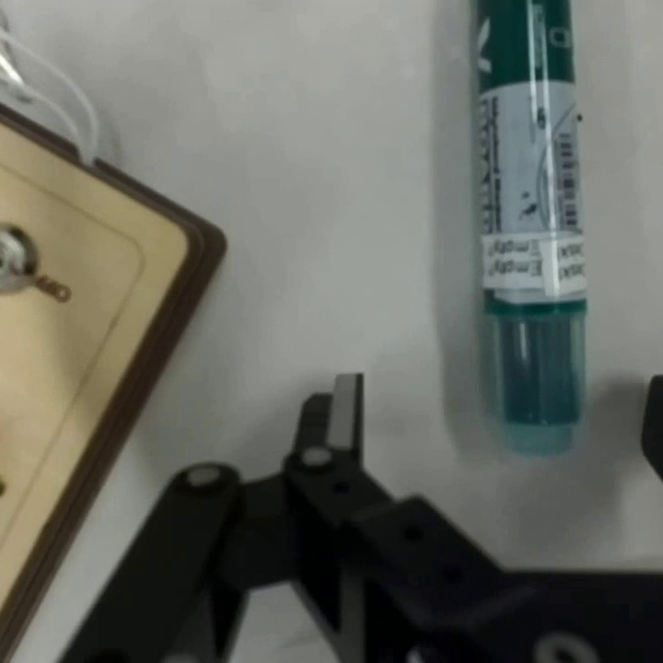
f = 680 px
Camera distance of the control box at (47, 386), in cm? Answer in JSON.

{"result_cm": 14.8}

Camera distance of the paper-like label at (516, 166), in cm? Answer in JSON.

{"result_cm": 14.6}

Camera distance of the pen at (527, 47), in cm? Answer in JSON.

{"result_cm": 14.3}

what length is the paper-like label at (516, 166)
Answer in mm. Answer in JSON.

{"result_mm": 47}

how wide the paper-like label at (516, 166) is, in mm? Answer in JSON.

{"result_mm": 21}

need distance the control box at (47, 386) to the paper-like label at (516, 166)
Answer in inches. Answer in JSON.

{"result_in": 4.4}

